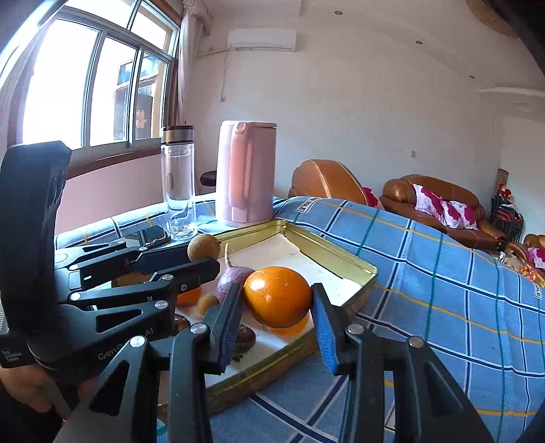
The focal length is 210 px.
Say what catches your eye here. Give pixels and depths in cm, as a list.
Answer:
- orange [277, 295]: 10.0 cm

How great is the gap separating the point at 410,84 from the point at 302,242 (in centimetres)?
309.0

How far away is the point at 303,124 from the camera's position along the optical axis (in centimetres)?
220.1

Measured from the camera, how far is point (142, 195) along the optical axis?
1415 mm

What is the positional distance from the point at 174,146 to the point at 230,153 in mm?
104

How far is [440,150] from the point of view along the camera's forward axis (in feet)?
7.07

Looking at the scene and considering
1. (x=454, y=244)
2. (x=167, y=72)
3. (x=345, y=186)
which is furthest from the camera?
(x=167, y=72)

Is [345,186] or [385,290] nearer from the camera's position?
[385,290]

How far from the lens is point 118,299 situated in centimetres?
8.4

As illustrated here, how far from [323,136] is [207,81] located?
1576mm

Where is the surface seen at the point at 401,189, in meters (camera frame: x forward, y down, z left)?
(2.145, -0.541, -1.520)

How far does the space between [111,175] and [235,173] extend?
1.29m

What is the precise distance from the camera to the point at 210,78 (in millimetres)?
1927

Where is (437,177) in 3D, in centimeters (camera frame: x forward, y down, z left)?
(231.6, -84.0, -239.3)

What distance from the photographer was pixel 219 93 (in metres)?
2.02

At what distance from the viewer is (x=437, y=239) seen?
12.59 inches

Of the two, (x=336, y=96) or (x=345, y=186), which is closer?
(x=345, y=186)

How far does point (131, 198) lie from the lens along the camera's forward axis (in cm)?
130.0
